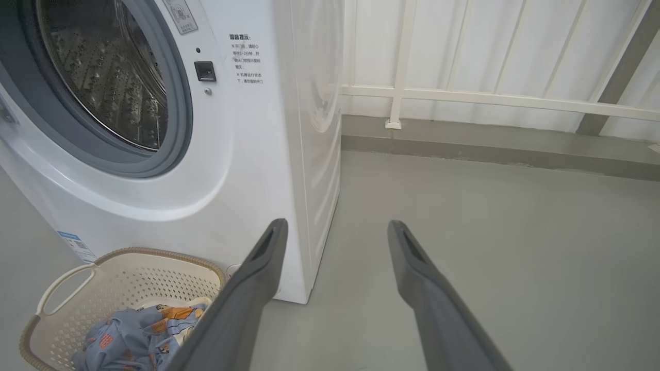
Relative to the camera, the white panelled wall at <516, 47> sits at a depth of 872 mm.
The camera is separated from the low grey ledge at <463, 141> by 985 mm.
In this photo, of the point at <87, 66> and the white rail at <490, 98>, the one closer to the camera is the point at <87, 66>.
